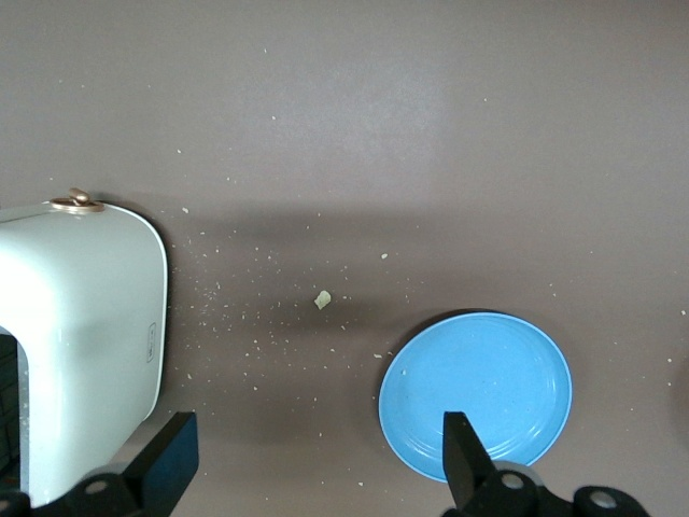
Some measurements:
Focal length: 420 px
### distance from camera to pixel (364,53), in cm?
around 36.7 centimetres

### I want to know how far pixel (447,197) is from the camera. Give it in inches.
around 15.7 inches

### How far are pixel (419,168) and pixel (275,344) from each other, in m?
around 0.227 metres

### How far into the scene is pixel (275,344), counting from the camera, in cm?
around 43.1 centimetres

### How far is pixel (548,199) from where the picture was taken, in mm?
around 400 millimetres

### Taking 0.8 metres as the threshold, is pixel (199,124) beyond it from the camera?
no

